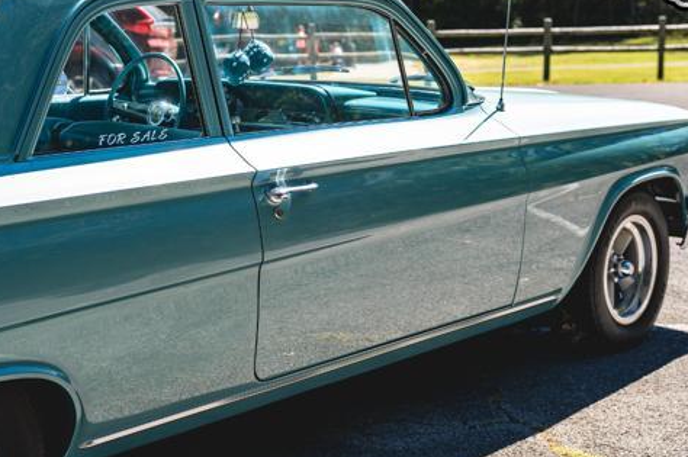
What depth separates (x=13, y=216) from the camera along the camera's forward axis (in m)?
2.62

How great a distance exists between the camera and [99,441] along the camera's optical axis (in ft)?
9.66

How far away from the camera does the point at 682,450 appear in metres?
3.88

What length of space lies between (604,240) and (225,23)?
2.07 metres

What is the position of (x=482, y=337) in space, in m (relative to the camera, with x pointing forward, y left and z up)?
(5.20, -0.65, -0.51)

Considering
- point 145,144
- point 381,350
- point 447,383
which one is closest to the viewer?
point 145,144

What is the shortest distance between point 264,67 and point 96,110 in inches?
25.5

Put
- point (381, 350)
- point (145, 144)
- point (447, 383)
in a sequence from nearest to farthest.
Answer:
point (145, 144) < point (381, 350) < point (447, 383)

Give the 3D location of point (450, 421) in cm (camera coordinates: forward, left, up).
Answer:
(413, -39, -71)

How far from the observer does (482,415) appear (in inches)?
165

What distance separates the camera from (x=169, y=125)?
3268mm

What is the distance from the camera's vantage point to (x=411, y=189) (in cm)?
367

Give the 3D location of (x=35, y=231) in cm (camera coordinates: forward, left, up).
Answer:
(266, 75, -1)

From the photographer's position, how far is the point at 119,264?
2.83 meters

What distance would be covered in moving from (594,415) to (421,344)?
0.80 meters

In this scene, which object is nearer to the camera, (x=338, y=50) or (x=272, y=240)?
(x=272, y=240)

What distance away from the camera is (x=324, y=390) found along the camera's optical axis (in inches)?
175

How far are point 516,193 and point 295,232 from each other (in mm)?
1129

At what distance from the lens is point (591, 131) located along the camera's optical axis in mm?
4490

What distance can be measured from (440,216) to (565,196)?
2.56 ft

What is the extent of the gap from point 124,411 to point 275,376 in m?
0.55

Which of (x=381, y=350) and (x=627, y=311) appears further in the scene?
(x=627, y=311)

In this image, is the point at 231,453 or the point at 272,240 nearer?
the point at 272,240
